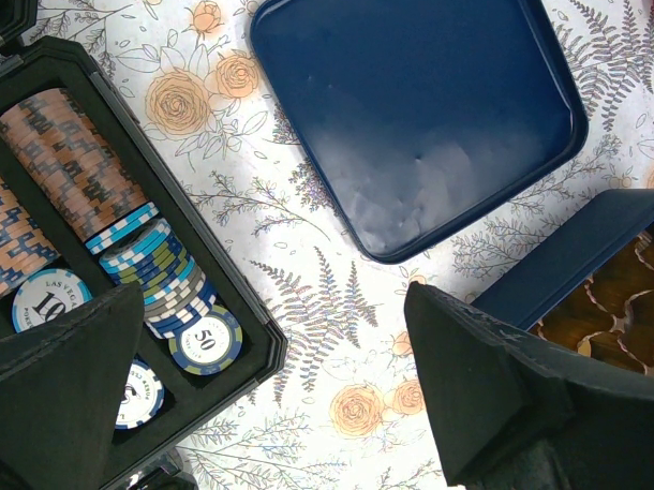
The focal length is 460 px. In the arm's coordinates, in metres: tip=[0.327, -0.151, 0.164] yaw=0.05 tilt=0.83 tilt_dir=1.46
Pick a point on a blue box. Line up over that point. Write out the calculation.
Blue box: at (565, 256)
Spot straight below the gripper: (238, 254)
Gap right in the image ≈ 0.211 m
Gap up in the image ≈ -0.002 m
Image right, in the arm's axes = (cos(yaw), sin(yaw)) = (cos(0.05), sin(0.05)) = (0.999, 0.050)
Image up, in the arm's axes = (-sin(yaw), cos(yaw)) = (-0.050, 0.999)
Move = gap right × image right + gap up × image up = 0.211 × (0.999, 0.050) + (-0.002) × (-0.050, 0.999) = (0.211, 0.009) m
Target = tip + move = (0.327, -0.151) + (0.211, 0.009) = (0.538, -0.142) m
Length of the move = √(0.211² + 0.009²) = 0.211 m
Lined up to begin with (within 0.02 m)? 0.211 ≥ 0.02, so no
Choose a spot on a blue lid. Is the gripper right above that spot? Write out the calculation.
Blue lid: at (416, 104)
Spot straight below the gripper: (238, 254)
Gap right in the image ≈ 0.119 m
Gap up in the image ≈ 0.099 m
Image right, in the arm's axes = (cos(yaw), sin(yaw)) = (cos(0.05), sin(0.05)) = (0.999, 0.050)
Image up, in the arm's axes = (-sin(yaw), cos(yaw)) = (-0.050, 0.999)
Move = gap right × image right + gap up × image up = 0.119 × (0.999, 0.050) + 0.099 × (-0.050, 0.999) = (0.114, 0.105) m
Target = tip + move = (0.327, -0.151) + (0.114, 0.105) = (0.441, -0.046) m
Length of the move = √(0.114² + 0.105²) = 0.155 m
Lined up (within 0.02 m)? 0.155 ≥ 0.02, so no
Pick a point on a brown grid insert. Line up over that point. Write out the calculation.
Brown grid insert: at (652, 297)
Spot straight below the gripper: (238, 254)
Gap right in the image ≈ 0.281 m
Gap up in the image ≈ -0.031 m
Image right, in the arm's axes = (cos(yaw), sin(yaw)) = (cos(0.05), sin(0.05)) = (0.999, 0.050)
Image up, in the arm's axes = (-sin(yaw), cos(yaw)) = (-0.050, 0.999)
Move = gap right × image right + gap up × image up = 0.281 × (0.999, 0.050) + (-0.031) × (-0.050, 0.999) = (0.282, -0.017) m
Target = tip + move = (0.327, -0.151) + (0.282, -0.017) = (0.609, -0.168) m
Length of the move = √(0.282² + (-0.017)²) = 0.283 m
Lined up to begin with (within 0.02 m)? 0.283 ≥ 0.02, so no
